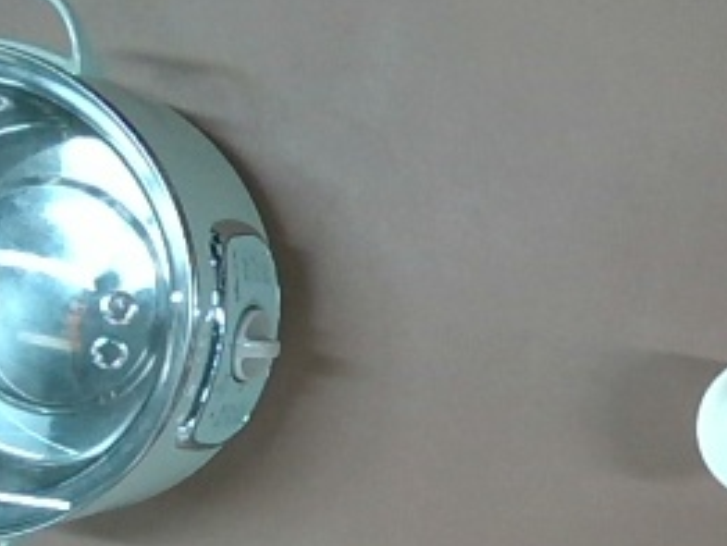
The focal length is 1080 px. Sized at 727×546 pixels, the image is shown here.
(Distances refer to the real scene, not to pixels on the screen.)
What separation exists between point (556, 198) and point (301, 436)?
211mm

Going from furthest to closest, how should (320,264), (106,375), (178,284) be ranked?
(320,264), (106,375), (178,284)

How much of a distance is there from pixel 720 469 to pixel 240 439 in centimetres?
29.5

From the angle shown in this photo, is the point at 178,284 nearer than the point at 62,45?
Yes

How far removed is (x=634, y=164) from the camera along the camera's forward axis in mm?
629

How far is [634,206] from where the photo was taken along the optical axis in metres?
0.628

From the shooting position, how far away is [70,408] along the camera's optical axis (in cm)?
61.4

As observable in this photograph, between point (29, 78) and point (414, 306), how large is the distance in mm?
232

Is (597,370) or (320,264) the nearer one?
(597,370)

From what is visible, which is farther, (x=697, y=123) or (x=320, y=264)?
(x=320, y=264)

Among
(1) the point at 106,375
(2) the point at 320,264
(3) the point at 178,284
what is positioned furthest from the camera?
(2) the point at 320,264

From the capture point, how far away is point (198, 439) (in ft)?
1.921

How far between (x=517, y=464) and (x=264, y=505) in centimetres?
15.8

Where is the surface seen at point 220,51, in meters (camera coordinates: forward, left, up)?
(0.688, 0.080, 0.128)

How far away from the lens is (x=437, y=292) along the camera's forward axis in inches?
25.70

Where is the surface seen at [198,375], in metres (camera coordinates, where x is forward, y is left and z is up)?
(0.558, 0.080, -0.052)

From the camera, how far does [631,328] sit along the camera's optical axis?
0.625 m

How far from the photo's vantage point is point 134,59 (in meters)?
0.700

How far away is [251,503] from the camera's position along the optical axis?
673 mm

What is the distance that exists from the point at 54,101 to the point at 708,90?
13.77 inches

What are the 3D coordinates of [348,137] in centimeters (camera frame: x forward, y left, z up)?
(66.9, 0.6, 7.9)

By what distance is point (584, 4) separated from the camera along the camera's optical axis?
641 mm

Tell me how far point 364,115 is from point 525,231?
0.117 metres
